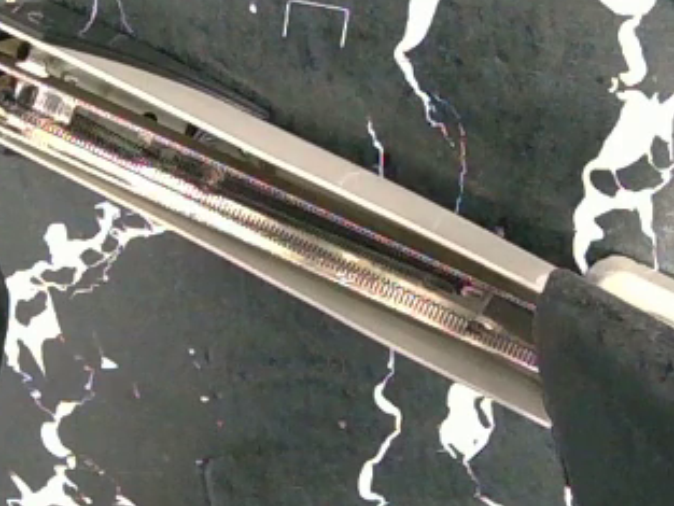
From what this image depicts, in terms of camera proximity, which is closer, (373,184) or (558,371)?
(558,371)

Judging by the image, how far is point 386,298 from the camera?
7.28 inches

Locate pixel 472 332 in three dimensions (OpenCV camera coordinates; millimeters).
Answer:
(26, 15, 185)

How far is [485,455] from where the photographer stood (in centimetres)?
21.4

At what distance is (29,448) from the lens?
238mm

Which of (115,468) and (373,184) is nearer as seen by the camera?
(373,184)

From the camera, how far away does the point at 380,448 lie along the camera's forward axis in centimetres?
21.8

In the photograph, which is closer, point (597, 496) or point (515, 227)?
point (597, 496)

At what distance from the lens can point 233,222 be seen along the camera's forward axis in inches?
7.24

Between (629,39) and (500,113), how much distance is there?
0.028m

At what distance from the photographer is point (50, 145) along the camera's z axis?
0.183 m

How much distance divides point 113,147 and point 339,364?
71 mm

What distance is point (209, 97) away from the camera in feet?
0.628

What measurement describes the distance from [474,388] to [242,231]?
5.6 cm

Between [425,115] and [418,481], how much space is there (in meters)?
0.085

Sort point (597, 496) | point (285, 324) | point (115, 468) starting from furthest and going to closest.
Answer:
point (115, 468) > point (285, 324) > point (597, 496)

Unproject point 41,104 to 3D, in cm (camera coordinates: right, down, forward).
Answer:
(-5.9, -3.0, 18.2)

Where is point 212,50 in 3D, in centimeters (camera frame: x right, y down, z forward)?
(-2.6, -4.2, 19.1)

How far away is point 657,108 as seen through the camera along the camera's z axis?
0.179 metres

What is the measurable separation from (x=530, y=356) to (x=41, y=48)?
0.114m

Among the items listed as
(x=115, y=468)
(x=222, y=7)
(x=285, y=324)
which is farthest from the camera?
(x=115, y=468)

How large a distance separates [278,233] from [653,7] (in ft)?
0.271

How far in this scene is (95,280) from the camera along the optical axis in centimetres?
21.7
